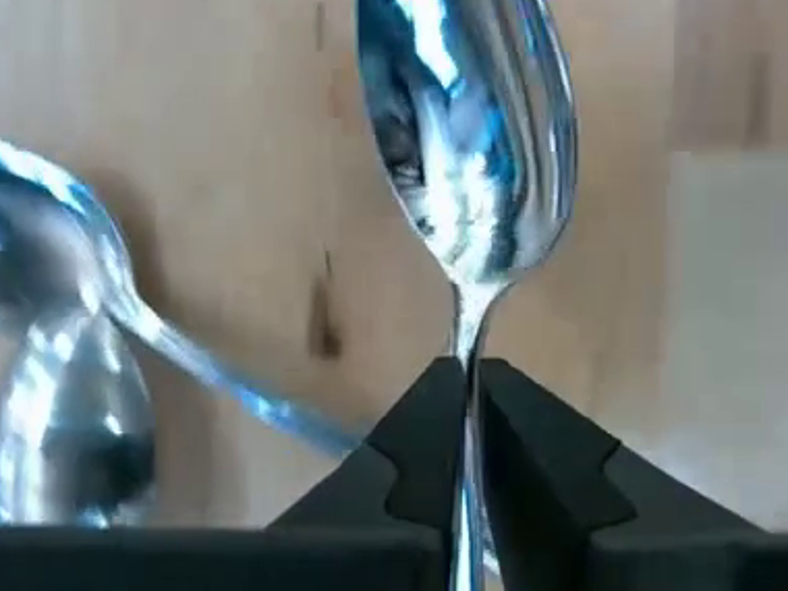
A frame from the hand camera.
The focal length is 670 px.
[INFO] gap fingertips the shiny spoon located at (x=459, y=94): 0.046 metres.
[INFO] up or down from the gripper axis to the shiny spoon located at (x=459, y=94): Up.
